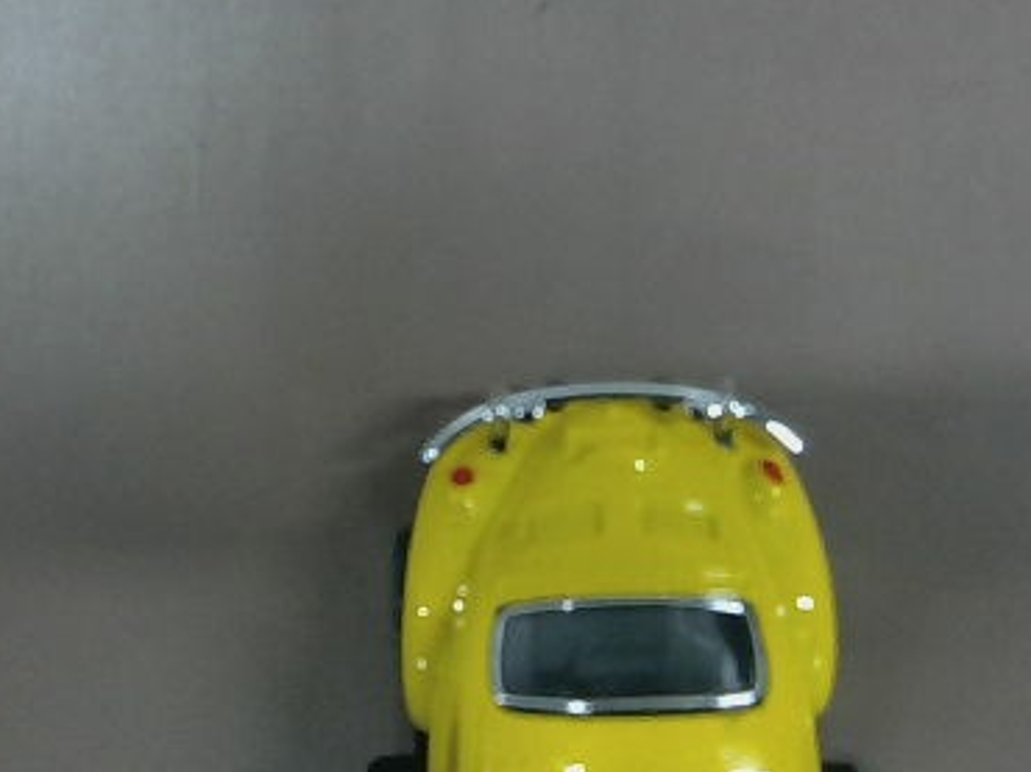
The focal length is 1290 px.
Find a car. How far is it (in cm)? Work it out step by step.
Position in the image: (614, 709)
Opposite edges: (409, 707), (818, 717)
Size in the image = sqrt((818 - 409)^2 + (717 - 707)^2) = 409 px
Actual size: about 4.2 cm
Distance from the camera = focal length * actual size / size in the image = 1290 * 4.2 / 409 = 13.2 cm
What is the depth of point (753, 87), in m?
0.15
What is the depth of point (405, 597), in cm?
14.0
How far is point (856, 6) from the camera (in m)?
0.14
